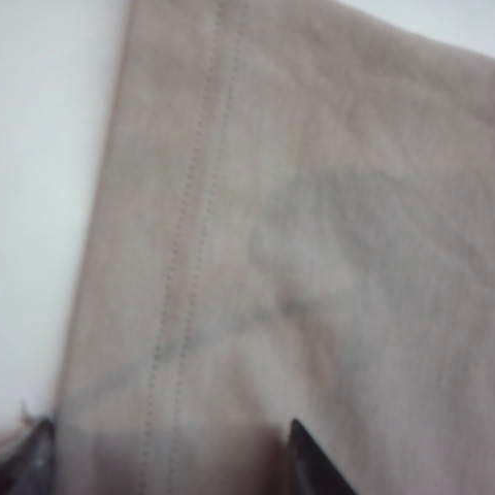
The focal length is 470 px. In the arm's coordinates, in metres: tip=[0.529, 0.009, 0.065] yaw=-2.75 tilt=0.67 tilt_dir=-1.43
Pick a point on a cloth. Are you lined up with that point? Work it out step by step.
Cloth: at (310, 244)
Spot straight below the gripper: (161, 423)
Error right in the picture ≈ 0.039 m
Error up in the picture ≈ 0.044 m
Picture right, in the arm's axes = (cos(yaw), sin(yaw)) = (cos(-2.75), sin(-2.75)) = (-0.924, -0.382)
Picture up, in the arm's axes = (-sin(yaw), cos(yaw)) = (0.382, -0.924)
Move = error right × picture right + error up × picture up = 0.039 × (-0.924, -0.382) + 0.044 × (0.382, -0.924) = (-0.019, -0.056) m
New position = tip + move = (0.529, 0.009) + (-0.019, -0.056) = (0.510, -0.047) m
Length of the move = √((-0.019)² + (-0.056)²) = 0.059 m
Lined up (within 0.02 m)? 0.059 ≥ 0.02, so no
